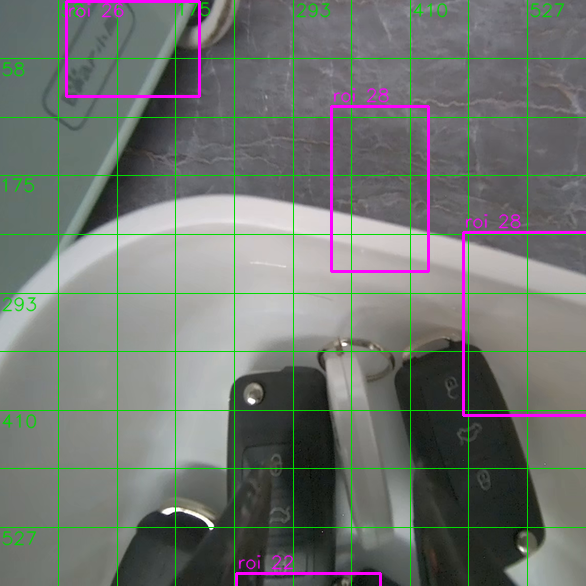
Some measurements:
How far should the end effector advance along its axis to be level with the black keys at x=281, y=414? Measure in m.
~0.017 m

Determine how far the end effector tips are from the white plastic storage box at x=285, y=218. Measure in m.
~0.068 m

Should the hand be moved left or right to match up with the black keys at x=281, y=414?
Left

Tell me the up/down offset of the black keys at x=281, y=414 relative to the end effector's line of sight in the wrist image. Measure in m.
0.003 m up

